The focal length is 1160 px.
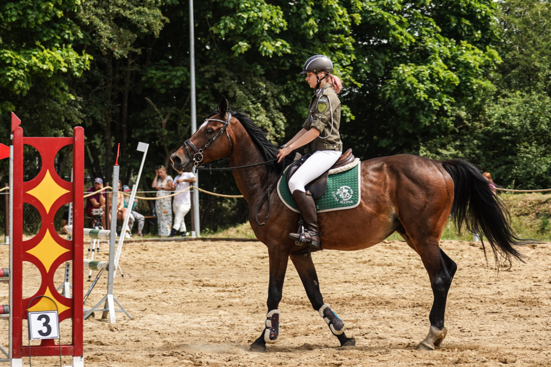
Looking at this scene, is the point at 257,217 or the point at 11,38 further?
the point at 11,38

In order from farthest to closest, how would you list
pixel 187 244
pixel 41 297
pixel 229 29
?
pixel 229 29 → pixel 187 244 → pixel 41 297

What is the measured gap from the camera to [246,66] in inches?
1507

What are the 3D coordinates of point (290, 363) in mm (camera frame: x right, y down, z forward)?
(126, 1534, 9891)

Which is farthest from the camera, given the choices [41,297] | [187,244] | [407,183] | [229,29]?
[229,29]

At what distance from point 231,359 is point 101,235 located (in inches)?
125

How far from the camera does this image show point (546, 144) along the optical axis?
132 feet

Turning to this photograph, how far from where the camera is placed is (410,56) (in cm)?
4269

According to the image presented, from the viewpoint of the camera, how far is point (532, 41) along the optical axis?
4569 centimetres

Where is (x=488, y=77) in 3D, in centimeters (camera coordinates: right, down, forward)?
(875, -437, 4775)

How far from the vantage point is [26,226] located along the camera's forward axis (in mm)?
36375

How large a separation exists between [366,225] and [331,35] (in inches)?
1095

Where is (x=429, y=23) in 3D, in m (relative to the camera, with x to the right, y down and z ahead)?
(5.70, -5.94, 43.09)

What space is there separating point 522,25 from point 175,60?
14.4m

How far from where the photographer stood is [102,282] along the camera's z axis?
18766 mm

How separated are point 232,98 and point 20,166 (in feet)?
96.1

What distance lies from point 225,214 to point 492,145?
1037 cm

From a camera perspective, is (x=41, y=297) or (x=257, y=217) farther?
(x=257, y=217)

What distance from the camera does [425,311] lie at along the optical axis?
1417 cm

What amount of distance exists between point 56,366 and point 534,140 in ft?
107

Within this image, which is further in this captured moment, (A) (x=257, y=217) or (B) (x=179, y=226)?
(B) (x=179, y=226)

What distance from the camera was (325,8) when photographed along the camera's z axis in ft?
122

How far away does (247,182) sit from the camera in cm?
1209
